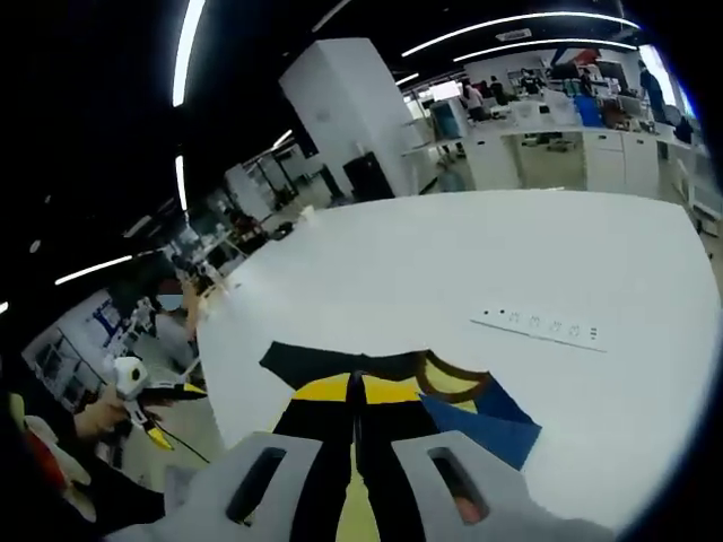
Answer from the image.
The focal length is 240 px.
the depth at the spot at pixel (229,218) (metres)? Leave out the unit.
4.997
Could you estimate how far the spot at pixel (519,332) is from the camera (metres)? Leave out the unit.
0.344
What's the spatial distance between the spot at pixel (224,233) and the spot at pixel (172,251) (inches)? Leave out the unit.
53.7
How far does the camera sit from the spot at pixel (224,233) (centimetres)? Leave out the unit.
494.8
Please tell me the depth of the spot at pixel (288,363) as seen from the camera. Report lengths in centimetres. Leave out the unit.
56.8
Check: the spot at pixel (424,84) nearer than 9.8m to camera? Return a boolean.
true
